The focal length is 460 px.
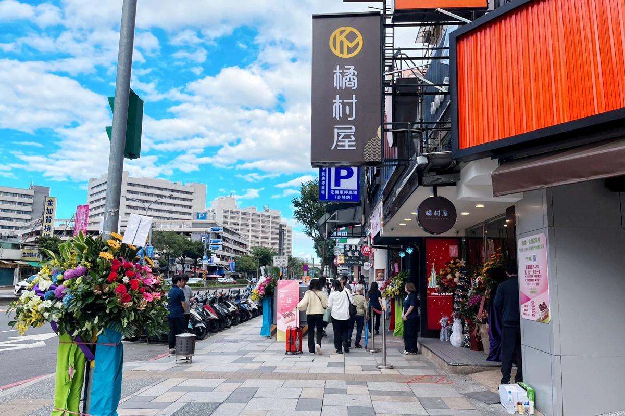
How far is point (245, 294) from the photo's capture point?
20.8 m

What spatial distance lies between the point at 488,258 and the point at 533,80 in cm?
656

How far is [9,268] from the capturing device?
170 feet

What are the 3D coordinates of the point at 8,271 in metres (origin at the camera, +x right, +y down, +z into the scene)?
(-34.80, 7.29, 52.72)

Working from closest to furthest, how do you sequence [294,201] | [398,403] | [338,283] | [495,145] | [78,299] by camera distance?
[78,299]
[495,145]
[398,403]
[338,283]
[294,201]

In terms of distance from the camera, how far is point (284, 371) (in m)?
8.70

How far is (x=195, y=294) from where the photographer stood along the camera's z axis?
18.4m

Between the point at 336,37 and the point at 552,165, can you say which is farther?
the point at 336,37

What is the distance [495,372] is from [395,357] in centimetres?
290

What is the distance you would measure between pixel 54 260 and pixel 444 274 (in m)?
8.66

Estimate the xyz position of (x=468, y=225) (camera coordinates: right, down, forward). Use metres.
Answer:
(4.07, 0.45, 12.02)

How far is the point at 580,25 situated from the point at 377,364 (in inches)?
288

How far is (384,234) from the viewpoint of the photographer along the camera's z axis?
14.1m

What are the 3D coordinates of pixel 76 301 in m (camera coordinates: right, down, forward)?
(-2.30, 0.91, 4.49)

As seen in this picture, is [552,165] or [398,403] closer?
[552,165]

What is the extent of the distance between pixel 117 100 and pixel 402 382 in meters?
6.17

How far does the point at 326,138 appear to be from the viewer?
7.11 metres

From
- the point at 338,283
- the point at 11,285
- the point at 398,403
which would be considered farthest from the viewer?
the point at 11,285

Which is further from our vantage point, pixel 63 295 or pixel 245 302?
pixel 245 302

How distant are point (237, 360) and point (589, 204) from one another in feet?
24.2

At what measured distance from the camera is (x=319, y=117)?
716 cm

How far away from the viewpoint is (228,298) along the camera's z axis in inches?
696

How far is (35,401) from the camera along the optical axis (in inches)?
253
